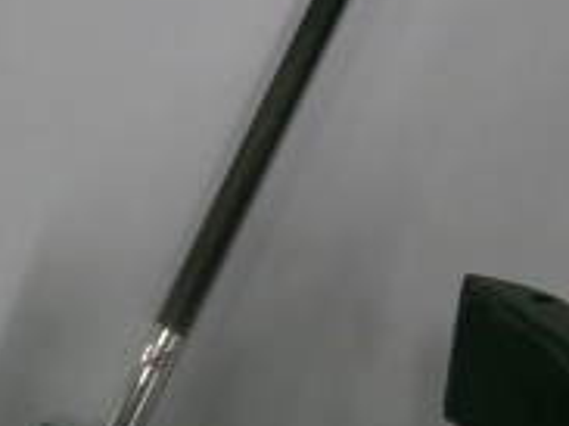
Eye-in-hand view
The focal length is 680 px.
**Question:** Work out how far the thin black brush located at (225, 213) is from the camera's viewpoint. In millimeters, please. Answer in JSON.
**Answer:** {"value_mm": 122}

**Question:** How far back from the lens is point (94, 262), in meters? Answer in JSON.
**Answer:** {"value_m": 0.120}

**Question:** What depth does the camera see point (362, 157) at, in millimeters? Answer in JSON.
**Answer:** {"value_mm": 129}

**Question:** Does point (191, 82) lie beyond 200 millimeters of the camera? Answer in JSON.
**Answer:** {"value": false}

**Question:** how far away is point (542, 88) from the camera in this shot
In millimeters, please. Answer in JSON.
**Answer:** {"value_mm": 134}

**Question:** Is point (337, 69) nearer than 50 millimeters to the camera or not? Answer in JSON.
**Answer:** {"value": false}

